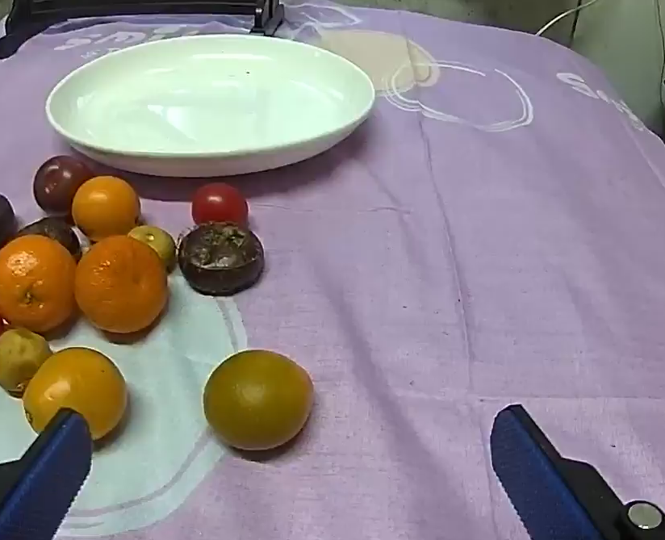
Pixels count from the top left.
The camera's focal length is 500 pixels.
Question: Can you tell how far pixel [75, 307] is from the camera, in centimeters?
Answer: It's roughly 21.3 cm from the lens.

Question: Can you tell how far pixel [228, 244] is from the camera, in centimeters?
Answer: It's roughly 24.2 cm from the lens.

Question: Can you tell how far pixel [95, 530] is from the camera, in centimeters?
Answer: It's roughly 14.8 cm from the lens.

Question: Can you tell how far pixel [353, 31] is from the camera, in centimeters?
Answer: It's roughly 55.2 cm from the lens.

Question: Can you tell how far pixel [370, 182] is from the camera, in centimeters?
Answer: It's roughly 32.9 cm from the lens.

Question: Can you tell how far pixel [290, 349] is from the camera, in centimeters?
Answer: It's roughly 22.3 cm from the lens.

